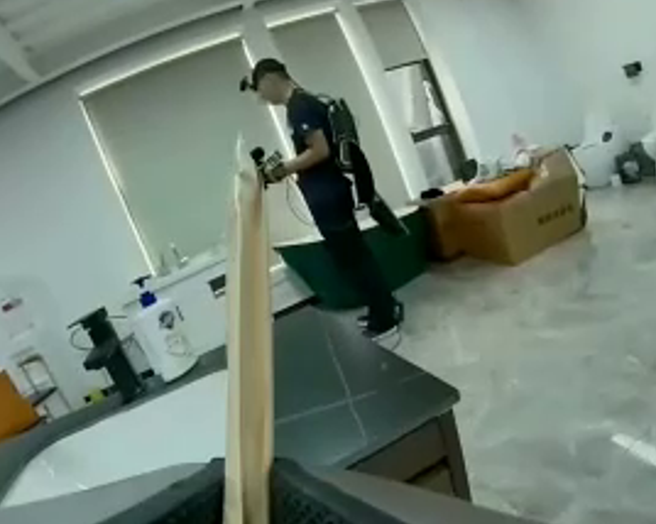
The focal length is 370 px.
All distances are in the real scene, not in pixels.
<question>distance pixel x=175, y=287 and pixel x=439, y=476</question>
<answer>8.2 feet.</answer>
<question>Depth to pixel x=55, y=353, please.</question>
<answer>8.4 feet.</answer>
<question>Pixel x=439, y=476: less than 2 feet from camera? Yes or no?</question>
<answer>Yes.</answer>
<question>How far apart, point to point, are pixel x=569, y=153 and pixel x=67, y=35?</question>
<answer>13.1 feet.</answer>
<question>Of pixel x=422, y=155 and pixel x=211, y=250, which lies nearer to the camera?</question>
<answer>Pixel x=211, y=250.</answer>
